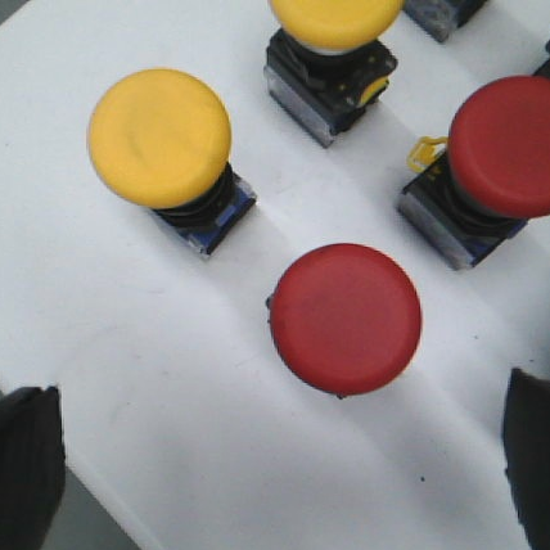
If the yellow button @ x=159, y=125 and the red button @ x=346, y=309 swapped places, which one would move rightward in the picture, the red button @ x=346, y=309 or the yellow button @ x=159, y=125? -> the yellow button
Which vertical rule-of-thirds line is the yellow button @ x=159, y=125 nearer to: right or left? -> left
